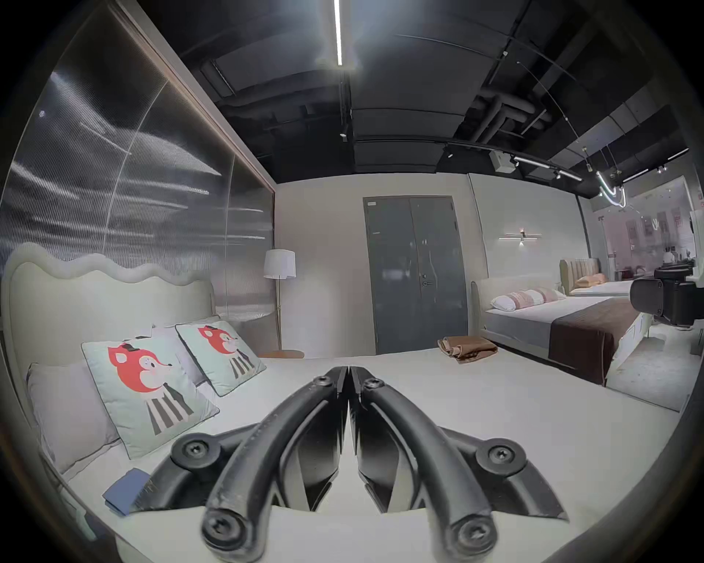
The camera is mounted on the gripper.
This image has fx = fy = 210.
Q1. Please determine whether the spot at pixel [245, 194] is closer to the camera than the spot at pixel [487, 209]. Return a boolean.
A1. True

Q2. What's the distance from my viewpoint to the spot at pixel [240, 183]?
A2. Around 7 feet.

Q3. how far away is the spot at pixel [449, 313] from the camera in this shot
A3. Around 9 feet.

